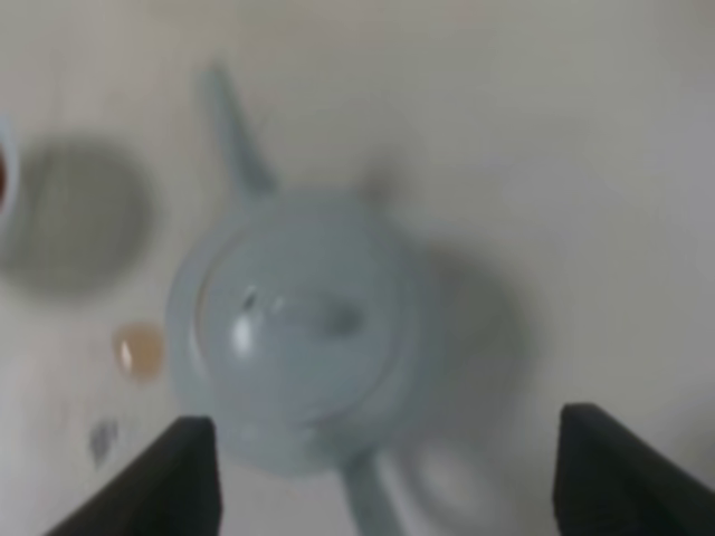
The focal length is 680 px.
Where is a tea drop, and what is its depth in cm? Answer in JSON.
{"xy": [137, 343], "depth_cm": 22.4}
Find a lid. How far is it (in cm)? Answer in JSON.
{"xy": [304, 295], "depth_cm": 22.5}
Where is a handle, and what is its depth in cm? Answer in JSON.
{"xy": [254, 179], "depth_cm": 23.3}
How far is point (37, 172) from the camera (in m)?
0.23
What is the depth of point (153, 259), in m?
0.23
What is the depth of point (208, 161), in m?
0.23
